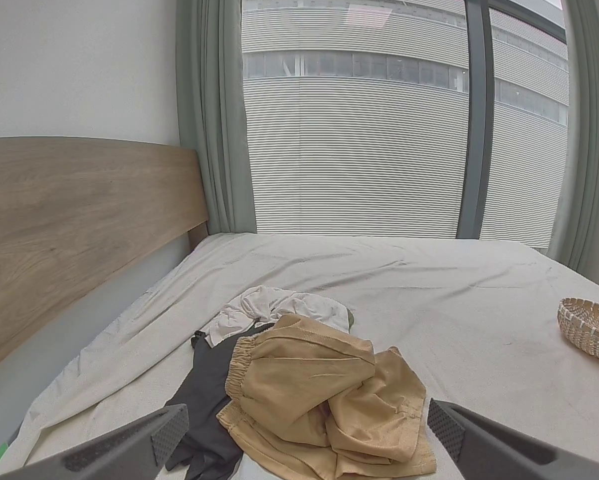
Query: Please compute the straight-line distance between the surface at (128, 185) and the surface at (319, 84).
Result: My estimate is 1.147 meters.
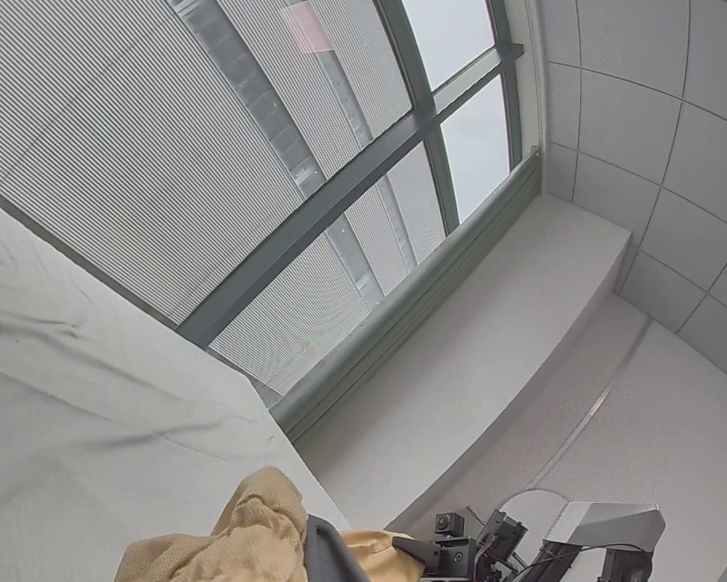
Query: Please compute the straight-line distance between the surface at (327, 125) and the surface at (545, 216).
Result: My estimate is 1.929 meters.
